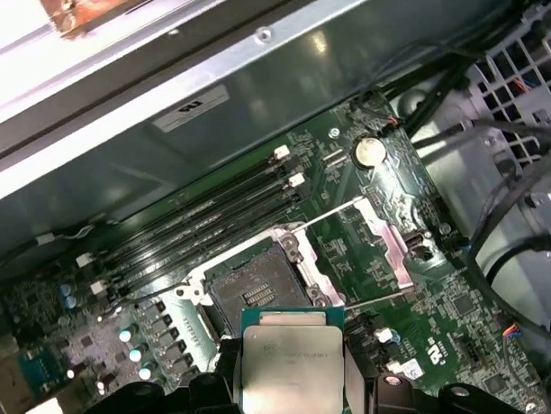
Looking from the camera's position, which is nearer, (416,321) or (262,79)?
(262,79)

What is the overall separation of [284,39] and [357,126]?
16.0 cm

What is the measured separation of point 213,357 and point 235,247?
7.7cm

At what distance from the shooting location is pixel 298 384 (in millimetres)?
148

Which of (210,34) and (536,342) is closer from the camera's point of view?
(210,34)

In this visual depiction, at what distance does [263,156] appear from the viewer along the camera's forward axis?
0.809 feet

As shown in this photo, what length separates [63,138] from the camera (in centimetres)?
9.8

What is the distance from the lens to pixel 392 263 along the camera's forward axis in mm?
246

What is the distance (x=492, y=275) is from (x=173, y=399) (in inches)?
9.09

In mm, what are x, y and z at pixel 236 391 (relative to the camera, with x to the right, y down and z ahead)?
(-14, 64, 123)

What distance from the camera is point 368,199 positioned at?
0.812 ft

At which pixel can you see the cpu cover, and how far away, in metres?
[388, 249], 0.246 metres

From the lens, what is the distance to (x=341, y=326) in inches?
6.05

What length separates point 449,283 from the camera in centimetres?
24.5

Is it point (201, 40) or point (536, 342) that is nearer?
point (201, 40)

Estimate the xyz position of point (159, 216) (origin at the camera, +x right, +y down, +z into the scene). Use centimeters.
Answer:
(-7.9, 0.7, 24.4)

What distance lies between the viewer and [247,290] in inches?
9.52

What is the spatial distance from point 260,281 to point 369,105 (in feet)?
0.470

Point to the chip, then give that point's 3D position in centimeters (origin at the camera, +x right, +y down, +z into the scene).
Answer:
(291, 357), at (0.7, 6.3, 14.9)
